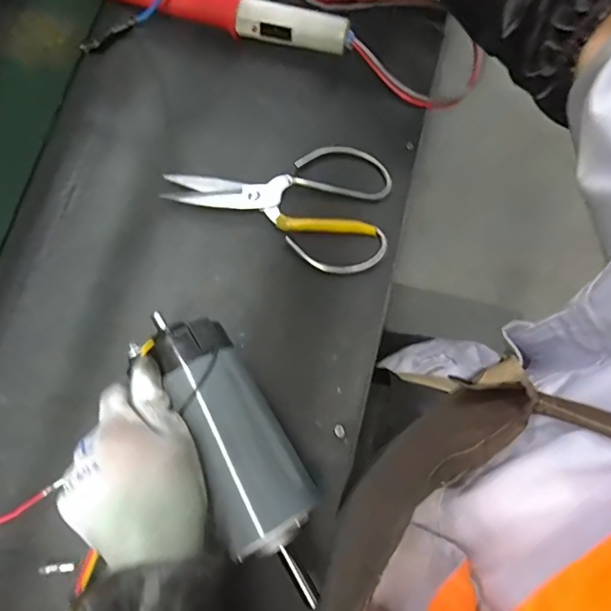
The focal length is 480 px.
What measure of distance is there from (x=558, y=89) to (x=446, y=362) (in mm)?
245

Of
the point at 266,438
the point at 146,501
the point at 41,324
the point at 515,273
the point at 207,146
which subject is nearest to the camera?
the point at 146,501

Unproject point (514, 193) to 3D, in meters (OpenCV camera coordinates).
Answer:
(0.454, -0.244, 1.085)

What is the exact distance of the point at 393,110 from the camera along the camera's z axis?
47.9cm

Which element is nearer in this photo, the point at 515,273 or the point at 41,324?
the point at 41,324

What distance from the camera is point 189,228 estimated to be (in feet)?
1.423

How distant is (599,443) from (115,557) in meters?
0.257

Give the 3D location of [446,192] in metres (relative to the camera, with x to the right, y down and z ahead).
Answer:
(0.332, -0.269, 1.172)

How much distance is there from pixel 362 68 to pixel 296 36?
0.070 m

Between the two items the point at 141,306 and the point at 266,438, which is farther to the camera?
the point at 141,306

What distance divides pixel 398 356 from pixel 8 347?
36.3cm

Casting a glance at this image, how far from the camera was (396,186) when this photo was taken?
459 mm

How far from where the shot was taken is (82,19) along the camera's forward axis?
1.563ft

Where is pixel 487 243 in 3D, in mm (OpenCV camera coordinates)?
(437, -150, 1196)

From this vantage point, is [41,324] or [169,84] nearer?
[41,324]

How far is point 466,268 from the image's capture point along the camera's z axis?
1256mm

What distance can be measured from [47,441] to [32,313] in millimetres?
115

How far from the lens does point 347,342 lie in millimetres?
419

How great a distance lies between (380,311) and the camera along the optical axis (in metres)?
0.430

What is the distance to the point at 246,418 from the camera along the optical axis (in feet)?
1.119

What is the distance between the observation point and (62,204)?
1.455ft

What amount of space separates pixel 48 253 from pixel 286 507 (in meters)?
0.310

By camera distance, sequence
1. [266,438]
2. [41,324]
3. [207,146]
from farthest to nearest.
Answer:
[207,146] > [41,324] > [266,438]
